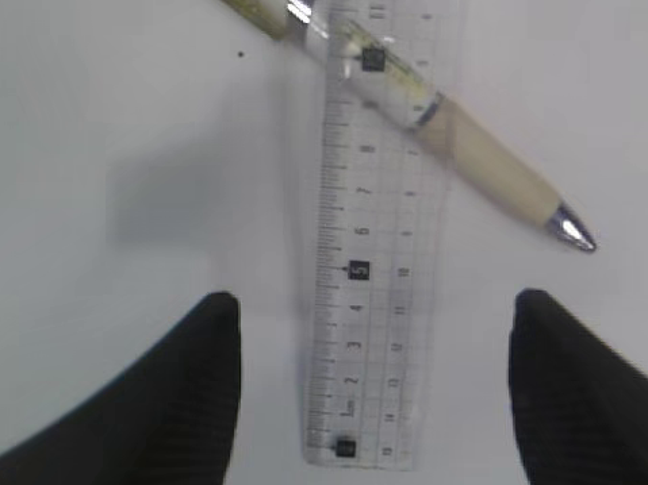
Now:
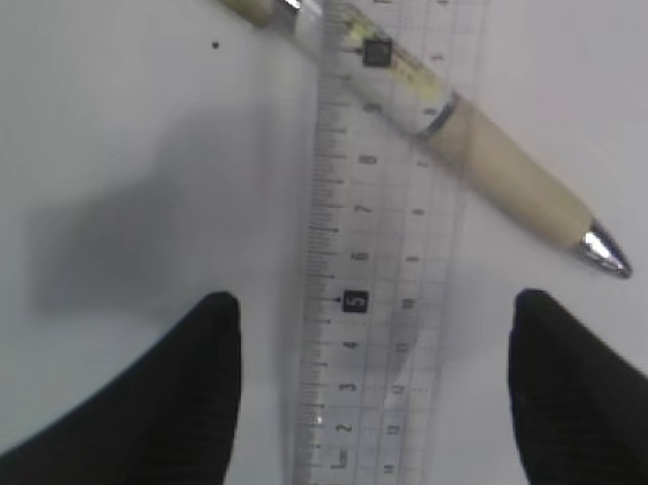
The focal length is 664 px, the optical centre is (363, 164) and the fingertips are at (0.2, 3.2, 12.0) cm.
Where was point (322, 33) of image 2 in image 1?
[328, 43]
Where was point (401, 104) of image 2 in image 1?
[393, 102]
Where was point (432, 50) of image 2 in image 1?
[418, 57]
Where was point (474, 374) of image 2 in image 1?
[462, 329]
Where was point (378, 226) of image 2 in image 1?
[377, 205]
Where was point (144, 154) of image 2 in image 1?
[186, 134]
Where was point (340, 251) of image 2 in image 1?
[345, 227]
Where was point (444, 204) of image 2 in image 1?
[432, 187]
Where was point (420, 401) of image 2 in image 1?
[416, 358]
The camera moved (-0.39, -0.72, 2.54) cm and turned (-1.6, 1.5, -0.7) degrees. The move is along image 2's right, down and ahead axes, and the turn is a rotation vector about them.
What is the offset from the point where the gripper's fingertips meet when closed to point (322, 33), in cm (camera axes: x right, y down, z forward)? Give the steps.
Same point in image 1: (328, 43)
Lens distortion: small
Corrected for the turn = (328, 43) rotated by (1.6, -1.5, 0.7) degrees = (312, 23)
Shift in x = 312 − 322 = -10 px
Pixels from centre = 312 − 363 = -51 px
Depth = (focal length × move right − pixels from centre × move ahead) / shift = (664 × (-0.39) − (-51) × 2.54) / (-10) = (-258.96 − (-129.54)) / (-10) = -129.42 / (-10) = 12.9 cm
Right of the camera = (x − centre x) × depth / focal length = (322 − 363) × 12.9 / 664 = -0.8 cm
Down from the camera = (y − centre y) × depth / focal length = (33 − 164) × 12.9 / 664 = -2.5 cm
From the fingertips = (right, down, depth) − fingertips = (-0.8, -2.5, 12.9) − (0.2, 3.2, 12.0) = (-1.0, -5.7, 0.9) cm
Between the fingers? no
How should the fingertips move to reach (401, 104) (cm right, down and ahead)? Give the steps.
Same point in image 1: (393, 102)
Lens distortion: small
Corrected for the turn = (393, 102) rotated by (1.6, -1.5, 0.7) degrees = (377, 84)
Shift in x = 377 − 401 = -24 px
Pixels from centre = 377 − 363 = 14 px
Depth = (focal length × move right − pixels from centre × move ahead) / shift = (664 × (-0.39) − 14 × 2.54) / (-24) = (-258.96 − 35.56) / (-24) = -294.52 / (-24) = 12.3 cm
Right of the camera = (x − centre x) × depth / focal length = (401 − 363) × 12.3 / 664 = 0.7 cm
Down from the camera = (y − centre y) × depth / focal length = (104 − 164) × 12.3 / 664 = -1.1 cm
From the fingertips = (right, down, depth) − fingertips = (0.7, -1.1, 12.3) − (0.2, 3.2, 12.0) = (0.5, -4.3, 0.3) cm
Between the fingers? no
